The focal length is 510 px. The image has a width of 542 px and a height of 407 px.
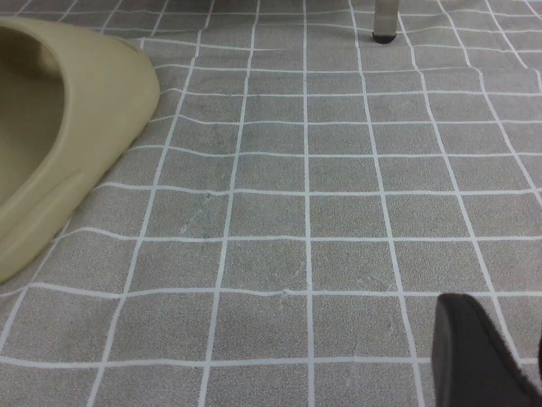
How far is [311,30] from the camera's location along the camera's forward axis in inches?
18.89

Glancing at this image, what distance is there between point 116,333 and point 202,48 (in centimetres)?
29.9

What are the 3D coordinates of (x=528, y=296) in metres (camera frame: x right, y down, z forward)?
(0.125, 0.045, 0.243)

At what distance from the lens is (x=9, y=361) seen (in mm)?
246

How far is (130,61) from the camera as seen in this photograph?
0.352 m

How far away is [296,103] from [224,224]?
133 millimetres

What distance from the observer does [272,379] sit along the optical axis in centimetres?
22.5

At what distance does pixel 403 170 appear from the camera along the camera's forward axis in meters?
0.320

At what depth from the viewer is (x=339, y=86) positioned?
403 mm

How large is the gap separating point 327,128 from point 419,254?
0.423ft

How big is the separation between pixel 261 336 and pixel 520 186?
18.2 cm

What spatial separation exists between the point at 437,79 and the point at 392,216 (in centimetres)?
16.4

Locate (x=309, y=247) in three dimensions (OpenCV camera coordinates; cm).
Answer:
(2.1, 2.4, 28.0)

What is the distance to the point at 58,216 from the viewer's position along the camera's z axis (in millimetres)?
295

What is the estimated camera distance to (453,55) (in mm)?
430

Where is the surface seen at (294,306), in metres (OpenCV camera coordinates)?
(0.012, 0.051, 0.252)

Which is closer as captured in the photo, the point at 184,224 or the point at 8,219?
the point at 8,219

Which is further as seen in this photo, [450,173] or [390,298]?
[450,173]

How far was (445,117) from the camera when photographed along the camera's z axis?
0.360m

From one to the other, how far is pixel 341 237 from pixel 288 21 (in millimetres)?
291

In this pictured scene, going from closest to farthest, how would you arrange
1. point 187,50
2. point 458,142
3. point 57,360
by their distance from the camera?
1. point 57,360
2. point 458,142
3. point 187,50

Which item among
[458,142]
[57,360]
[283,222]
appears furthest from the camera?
[458,142]

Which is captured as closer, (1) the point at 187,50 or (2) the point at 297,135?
(2) the point at 297,135
